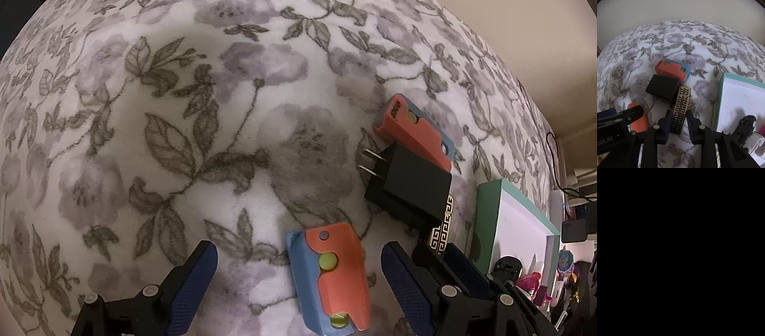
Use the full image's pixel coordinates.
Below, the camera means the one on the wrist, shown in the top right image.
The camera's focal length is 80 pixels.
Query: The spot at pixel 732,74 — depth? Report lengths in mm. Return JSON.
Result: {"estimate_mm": 119}
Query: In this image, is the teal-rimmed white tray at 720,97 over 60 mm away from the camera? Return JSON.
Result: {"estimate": true}
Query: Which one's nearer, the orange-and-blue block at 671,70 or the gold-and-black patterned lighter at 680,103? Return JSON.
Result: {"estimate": "gold-and-black patterned lighter"}
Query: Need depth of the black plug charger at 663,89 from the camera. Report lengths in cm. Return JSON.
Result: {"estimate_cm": 12.4}
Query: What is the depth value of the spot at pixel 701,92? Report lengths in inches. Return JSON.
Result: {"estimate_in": 5.7}
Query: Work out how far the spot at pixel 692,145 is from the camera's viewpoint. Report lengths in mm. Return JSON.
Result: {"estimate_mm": 104}
